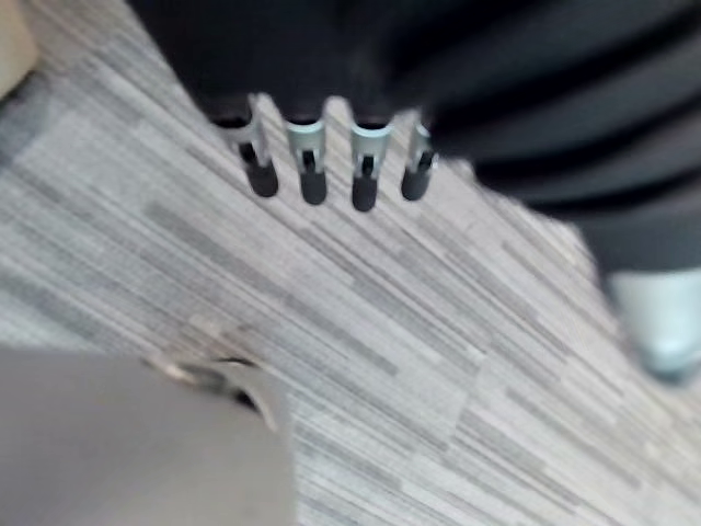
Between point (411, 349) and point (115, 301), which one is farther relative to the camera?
point (411, 349)

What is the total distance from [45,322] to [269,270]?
13.37 inches

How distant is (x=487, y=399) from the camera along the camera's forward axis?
765 mm

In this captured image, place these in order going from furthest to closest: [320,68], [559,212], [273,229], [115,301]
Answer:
[273,229], [115,301], [559,212], [320,68]

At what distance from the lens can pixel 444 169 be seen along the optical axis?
84.1cm

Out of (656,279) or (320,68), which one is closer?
(320,68)

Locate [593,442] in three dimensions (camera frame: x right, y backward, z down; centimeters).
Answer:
(60.2, -84.1, 42.9)

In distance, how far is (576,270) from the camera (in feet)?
3.059

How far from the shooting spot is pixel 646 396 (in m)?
0.931

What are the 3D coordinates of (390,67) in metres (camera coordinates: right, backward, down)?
(0.007, -0.073, -0.045)

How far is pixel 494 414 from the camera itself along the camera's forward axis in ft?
2.506

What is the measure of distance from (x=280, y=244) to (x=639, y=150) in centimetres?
60.9

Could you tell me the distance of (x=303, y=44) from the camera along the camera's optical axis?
0.199 feet

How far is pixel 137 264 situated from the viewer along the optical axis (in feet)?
1.823

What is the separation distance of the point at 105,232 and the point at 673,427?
1477 millimetres

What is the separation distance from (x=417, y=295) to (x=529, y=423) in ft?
1.362

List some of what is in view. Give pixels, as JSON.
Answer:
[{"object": "cushion", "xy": [14, 46]}]

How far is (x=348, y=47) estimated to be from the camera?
0.204 ft
